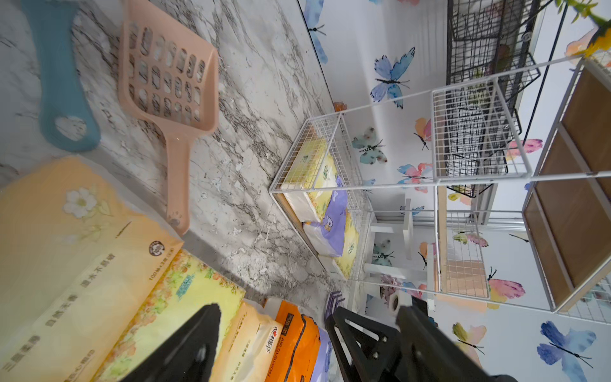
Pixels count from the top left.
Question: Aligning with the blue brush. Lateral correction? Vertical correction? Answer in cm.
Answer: left 18.2; up 7.2

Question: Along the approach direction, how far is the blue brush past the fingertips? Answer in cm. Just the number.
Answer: 10.1

